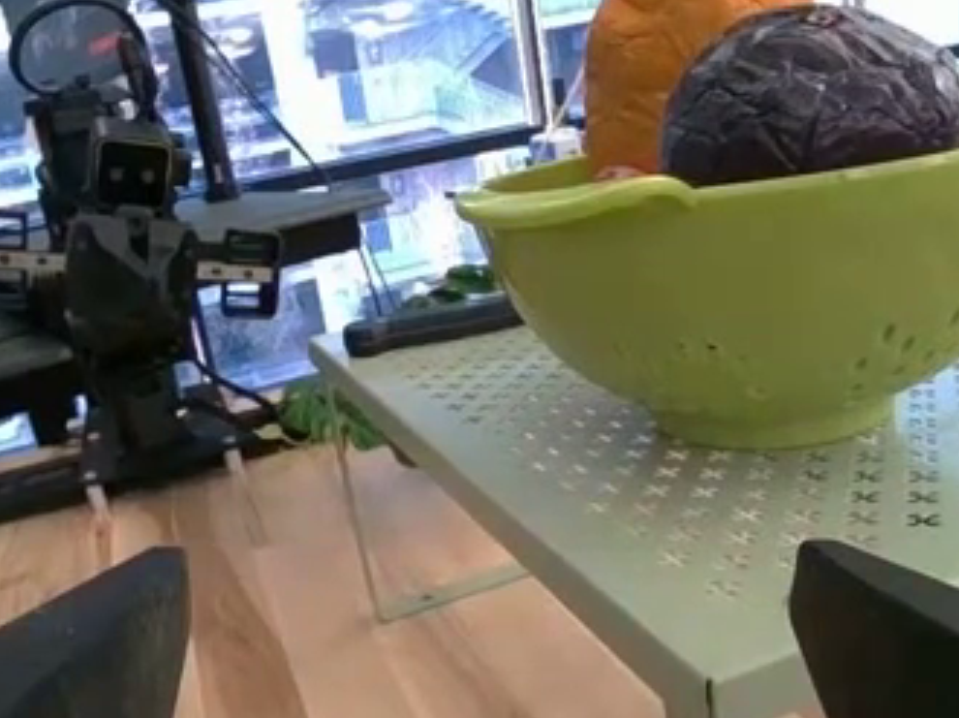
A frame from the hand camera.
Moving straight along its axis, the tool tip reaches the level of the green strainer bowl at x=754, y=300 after 89 millimetres.
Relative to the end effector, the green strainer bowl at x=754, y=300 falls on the right.
